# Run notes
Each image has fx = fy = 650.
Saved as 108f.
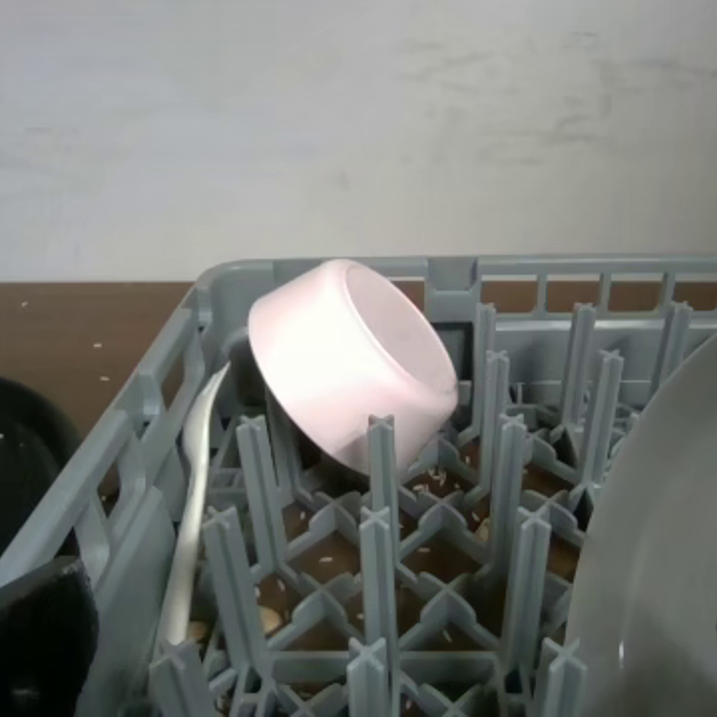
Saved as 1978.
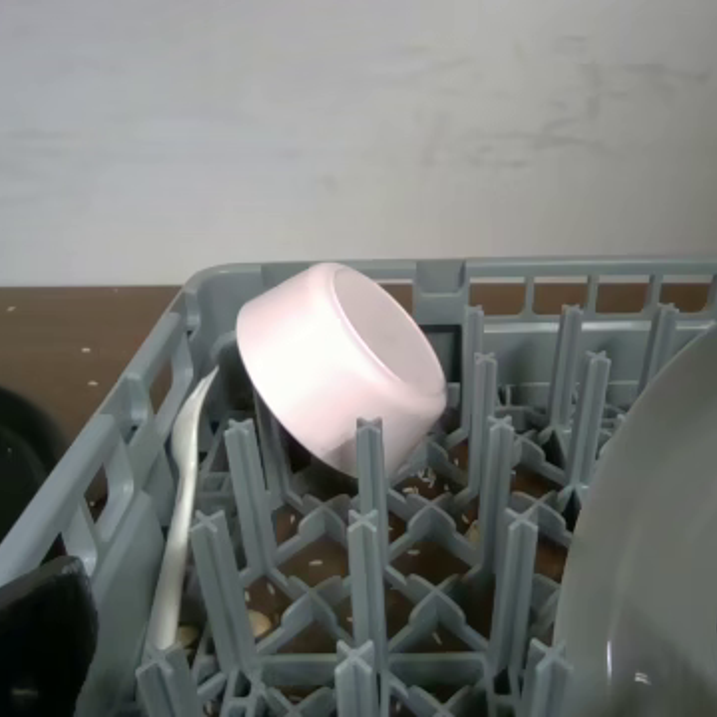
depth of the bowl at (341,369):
11 in
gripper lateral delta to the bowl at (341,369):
1 in left
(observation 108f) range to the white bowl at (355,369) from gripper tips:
8 in
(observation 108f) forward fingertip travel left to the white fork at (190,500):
7 in
